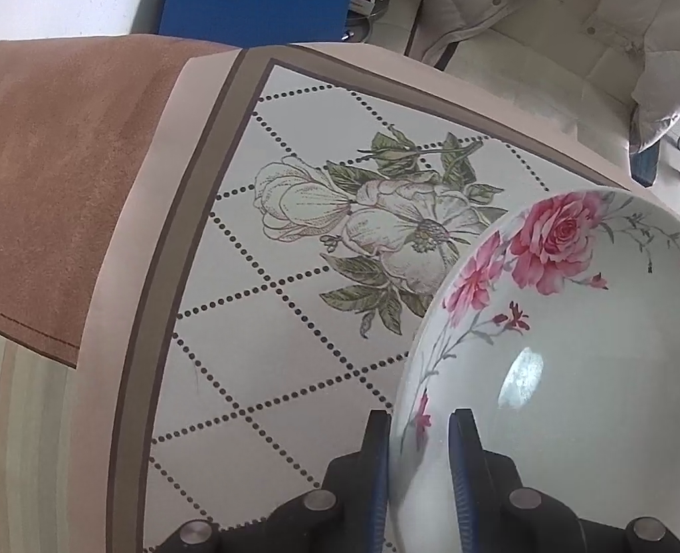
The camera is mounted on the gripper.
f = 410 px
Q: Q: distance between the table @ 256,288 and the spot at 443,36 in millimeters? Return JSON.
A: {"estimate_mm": 657}
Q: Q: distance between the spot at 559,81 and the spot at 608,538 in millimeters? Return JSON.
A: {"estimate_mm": 803}
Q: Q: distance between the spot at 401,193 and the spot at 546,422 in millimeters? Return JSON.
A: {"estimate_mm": 143}
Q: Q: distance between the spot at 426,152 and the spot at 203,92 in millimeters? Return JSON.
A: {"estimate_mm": 139}
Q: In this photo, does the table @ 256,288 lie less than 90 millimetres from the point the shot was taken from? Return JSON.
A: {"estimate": false}
